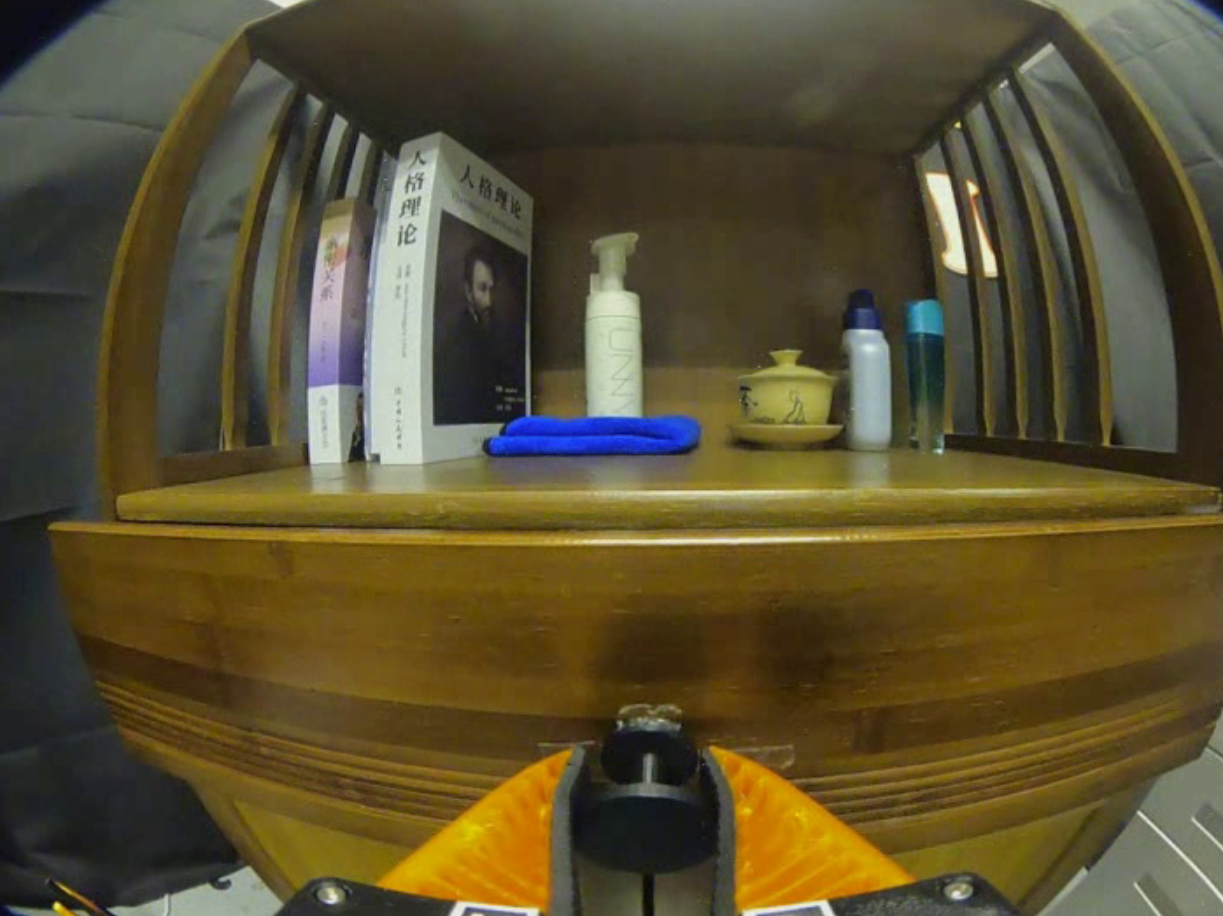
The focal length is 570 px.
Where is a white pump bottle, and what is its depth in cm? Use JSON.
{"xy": [615, 309], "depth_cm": 40.9}
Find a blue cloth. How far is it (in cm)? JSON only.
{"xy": [537, 435], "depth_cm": 38.9}
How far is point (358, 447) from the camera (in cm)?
39.0
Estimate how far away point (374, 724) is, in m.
0.172
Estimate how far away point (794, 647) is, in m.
0.157
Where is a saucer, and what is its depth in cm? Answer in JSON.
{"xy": [778, 435], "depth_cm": 40.9}
